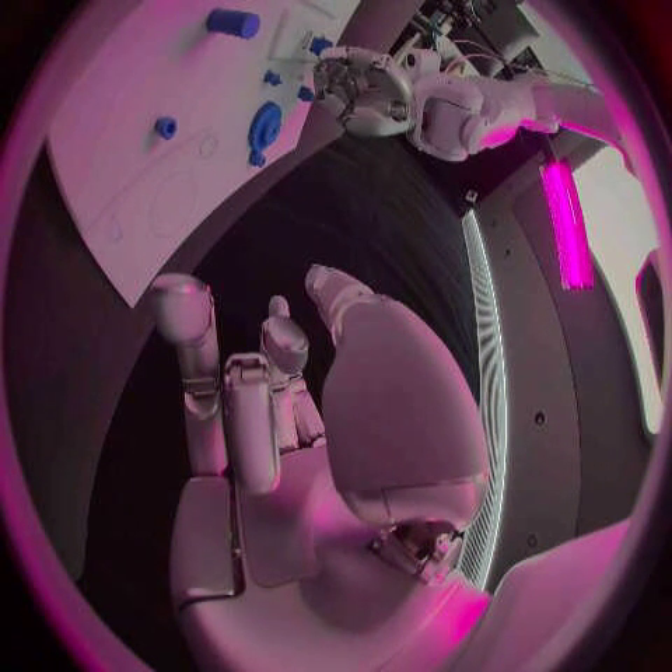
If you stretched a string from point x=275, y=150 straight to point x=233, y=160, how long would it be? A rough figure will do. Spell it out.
Five inches
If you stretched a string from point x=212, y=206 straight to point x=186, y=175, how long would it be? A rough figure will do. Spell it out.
Three inches
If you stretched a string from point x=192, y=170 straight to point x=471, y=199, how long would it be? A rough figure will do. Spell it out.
One hundred thirty-four inches
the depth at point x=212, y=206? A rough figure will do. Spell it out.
Eight inches
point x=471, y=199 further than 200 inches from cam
No
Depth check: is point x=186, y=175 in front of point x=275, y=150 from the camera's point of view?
Yes
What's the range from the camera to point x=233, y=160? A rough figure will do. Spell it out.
Eight inches
